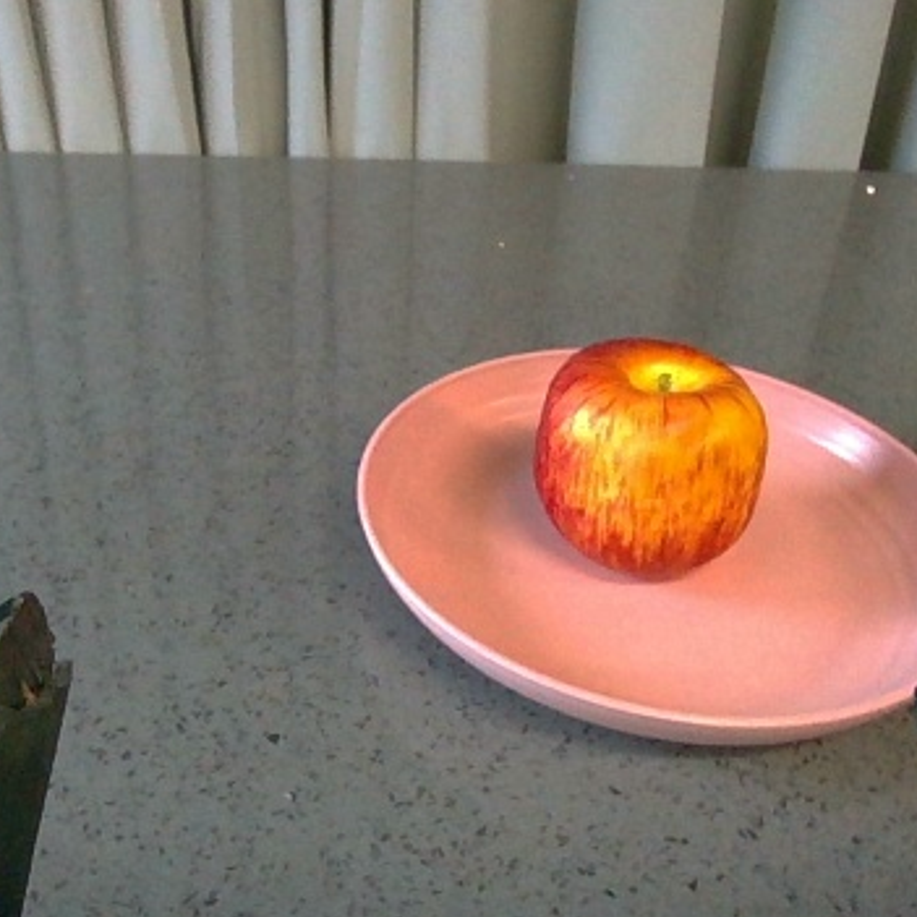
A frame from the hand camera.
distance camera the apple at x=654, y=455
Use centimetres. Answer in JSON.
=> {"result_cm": 30.1}
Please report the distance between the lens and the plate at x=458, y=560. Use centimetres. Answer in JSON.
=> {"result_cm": 34.0}
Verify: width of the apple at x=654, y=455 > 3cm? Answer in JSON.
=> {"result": true}
